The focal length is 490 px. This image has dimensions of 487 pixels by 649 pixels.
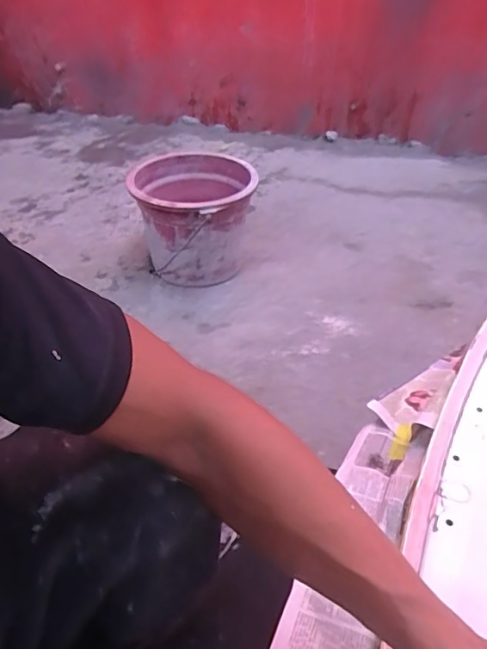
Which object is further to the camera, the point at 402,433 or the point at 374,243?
the point at 374,243

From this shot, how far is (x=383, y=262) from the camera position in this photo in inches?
49.97

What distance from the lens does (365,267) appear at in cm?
125.6

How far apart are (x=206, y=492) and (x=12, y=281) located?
0.589ft

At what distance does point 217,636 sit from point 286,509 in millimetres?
205

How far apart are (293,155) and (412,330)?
103.7 cm

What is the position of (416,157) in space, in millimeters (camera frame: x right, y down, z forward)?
(625, -603, 1784)

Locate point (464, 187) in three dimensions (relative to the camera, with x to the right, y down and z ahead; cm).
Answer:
(70.9, -44.1, 159.0)

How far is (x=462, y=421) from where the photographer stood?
1.777 feet

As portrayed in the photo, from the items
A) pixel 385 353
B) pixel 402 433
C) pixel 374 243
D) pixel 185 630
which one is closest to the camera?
pixel 185 630

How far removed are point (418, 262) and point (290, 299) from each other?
374 millimetres

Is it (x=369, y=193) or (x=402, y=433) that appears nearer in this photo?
(x=402, y=433)

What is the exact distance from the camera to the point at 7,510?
1.250ft

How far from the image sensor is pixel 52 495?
37.2 centimetres

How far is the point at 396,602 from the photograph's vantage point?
0.957ft

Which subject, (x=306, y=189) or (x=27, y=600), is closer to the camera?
(x=27, y=600)

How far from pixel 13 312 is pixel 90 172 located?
163.8 centimetres

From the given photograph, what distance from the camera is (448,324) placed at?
1.055 meters

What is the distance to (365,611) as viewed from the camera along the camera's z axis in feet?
1.007

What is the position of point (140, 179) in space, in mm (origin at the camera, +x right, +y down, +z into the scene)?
(-246, -347, 1186)

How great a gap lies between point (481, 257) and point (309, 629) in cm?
109.6

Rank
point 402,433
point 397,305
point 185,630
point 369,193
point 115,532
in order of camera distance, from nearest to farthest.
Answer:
1. point 115,532
2. point 185,630
3. point 402,433
4. point 397,305
5. point 369,193

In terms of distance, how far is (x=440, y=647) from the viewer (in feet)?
0.933
